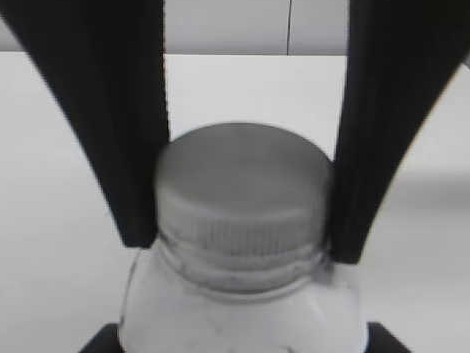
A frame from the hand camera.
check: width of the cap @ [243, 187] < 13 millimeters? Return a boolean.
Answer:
False
